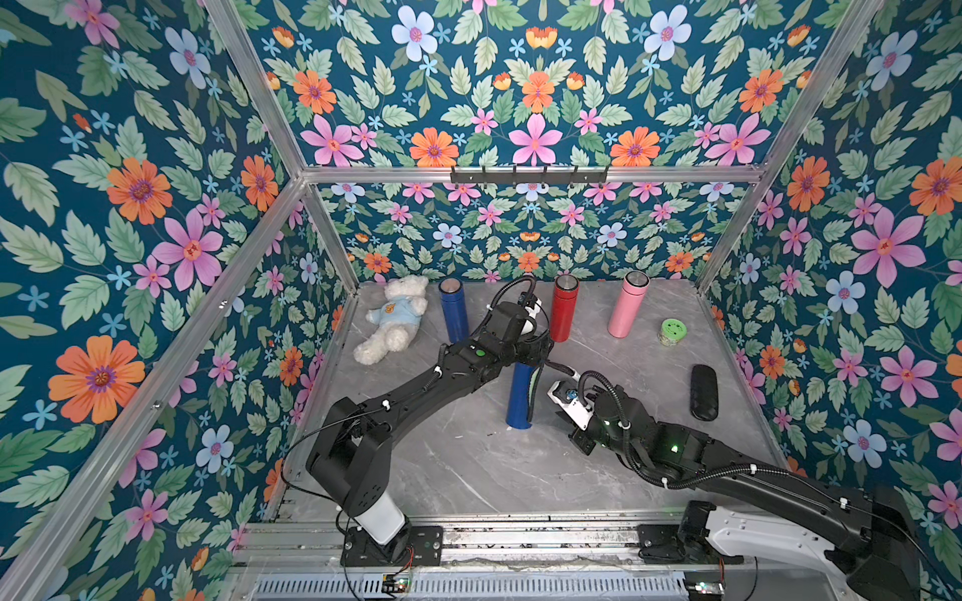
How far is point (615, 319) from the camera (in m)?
1.055
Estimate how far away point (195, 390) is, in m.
0.665
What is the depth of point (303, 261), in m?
1.004
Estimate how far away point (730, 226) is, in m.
1.069
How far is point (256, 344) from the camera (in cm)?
83.2
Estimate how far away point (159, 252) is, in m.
0.592
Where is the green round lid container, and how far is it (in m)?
(672, 330), 1.045 m
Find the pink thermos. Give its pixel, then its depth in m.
(636, 283), 0.933 m
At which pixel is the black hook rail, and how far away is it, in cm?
(483, 178), 93.6 cm
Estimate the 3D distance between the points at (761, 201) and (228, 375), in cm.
134.5
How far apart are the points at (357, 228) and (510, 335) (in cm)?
69.7
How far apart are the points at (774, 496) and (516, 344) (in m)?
0.444
